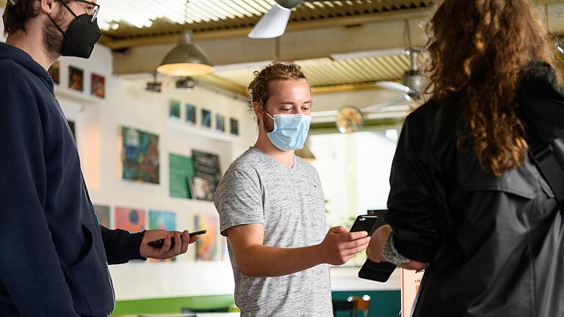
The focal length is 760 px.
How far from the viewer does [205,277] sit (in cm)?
1039

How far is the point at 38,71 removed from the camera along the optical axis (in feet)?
6.75

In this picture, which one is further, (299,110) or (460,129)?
(299,110)

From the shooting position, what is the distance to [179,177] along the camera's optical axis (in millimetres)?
10117

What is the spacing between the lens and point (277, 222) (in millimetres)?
2420

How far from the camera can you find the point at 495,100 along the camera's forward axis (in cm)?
162

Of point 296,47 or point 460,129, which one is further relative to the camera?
point 296,47

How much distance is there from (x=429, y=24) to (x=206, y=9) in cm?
622

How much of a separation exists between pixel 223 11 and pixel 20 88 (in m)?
6.15

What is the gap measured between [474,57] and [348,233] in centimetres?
60

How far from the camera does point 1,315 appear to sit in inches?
73.5

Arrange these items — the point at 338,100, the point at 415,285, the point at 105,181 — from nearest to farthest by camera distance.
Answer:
1. the point at 415,285
2. the point at 105,181
3. the point at 338,100

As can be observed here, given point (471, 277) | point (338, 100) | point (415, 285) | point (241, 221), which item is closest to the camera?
point (471, 277)

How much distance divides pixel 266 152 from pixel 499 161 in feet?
3.69

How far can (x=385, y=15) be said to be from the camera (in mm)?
7875

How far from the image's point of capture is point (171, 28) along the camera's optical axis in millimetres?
8461

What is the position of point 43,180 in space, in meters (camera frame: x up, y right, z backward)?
(-0.05, -0.59, -1.89)

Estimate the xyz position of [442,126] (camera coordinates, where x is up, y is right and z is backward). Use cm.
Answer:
(7, 35, -166)

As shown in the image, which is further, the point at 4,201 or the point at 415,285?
the point at 415,285

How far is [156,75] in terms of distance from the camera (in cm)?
884

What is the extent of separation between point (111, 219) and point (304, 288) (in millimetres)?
6233

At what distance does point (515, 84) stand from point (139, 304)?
7.61 meters

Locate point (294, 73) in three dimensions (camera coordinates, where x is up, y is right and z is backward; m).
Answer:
(0.29, 0.04, -2.62)
